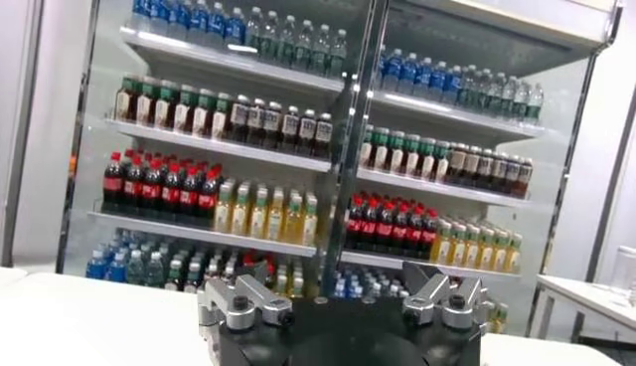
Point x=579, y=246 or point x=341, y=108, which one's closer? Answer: The nearer one is point x=341, y=108.
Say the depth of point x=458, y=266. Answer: It's roughly 1.48 m from the lens.
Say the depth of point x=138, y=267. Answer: Looks like 1.26 m.
